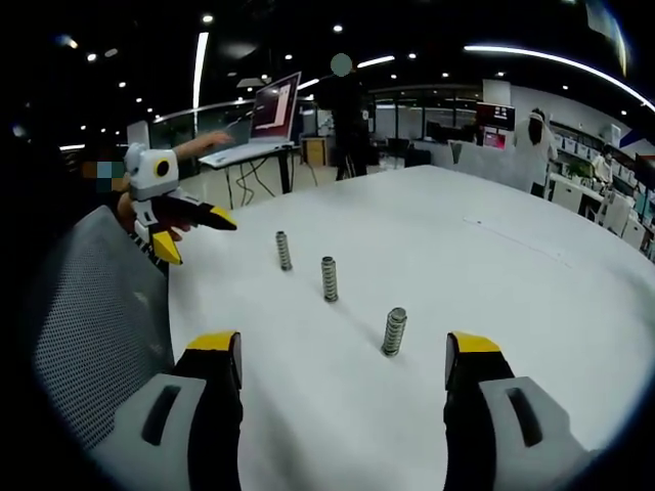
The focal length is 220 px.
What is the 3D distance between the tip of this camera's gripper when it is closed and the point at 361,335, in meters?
0.090

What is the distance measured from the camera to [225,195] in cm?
295.9

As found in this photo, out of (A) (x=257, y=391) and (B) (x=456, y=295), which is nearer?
(A) (x=257, y=391)

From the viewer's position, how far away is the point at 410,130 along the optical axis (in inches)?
176.07

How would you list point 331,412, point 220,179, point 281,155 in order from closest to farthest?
point 331,412, point 281,155, point 220,179

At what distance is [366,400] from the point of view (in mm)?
142

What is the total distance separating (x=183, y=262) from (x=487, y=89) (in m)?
5.222

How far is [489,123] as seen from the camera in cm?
233.9

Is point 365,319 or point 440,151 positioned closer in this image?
point 365,319

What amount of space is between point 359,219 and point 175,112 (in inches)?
225.74

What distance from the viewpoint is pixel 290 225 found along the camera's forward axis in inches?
17.66

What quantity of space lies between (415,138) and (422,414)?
17.451 feet

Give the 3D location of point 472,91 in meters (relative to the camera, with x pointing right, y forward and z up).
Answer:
(2.968, 3.170, 3.259)

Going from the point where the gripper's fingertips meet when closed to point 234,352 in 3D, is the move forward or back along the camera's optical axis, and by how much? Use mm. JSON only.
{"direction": "back", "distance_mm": 47}

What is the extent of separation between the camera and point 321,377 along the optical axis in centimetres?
16.4

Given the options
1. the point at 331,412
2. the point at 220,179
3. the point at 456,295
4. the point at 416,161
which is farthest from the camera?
the point at 416,161

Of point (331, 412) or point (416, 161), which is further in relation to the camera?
point (416, 161)

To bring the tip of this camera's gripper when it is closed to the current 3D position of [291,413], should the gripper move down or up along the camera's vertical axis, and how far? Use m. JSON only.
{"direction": "down", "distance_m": 0.078}

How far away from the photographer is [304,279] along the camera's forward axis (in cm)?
29.0

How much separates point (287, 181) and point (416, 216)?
2.003 feet

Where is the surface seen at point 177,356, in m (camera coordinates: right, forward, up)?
(-0.176, 0.167, -0.129)

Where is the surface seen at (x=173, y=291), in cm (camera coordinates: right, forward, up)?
(-25.6, 26.5, -7.9)

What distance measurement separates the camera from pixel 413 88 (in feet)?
13.056

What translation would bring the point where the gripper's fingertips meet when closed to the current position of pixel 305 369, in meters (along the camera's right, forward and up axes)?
(-0.032, 0.046, -0.056)

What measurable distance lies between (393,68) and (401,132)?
1.700 meters

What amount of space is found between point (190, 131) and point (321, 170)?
3472 millimetres

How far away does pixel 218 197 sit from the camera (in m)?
2.912
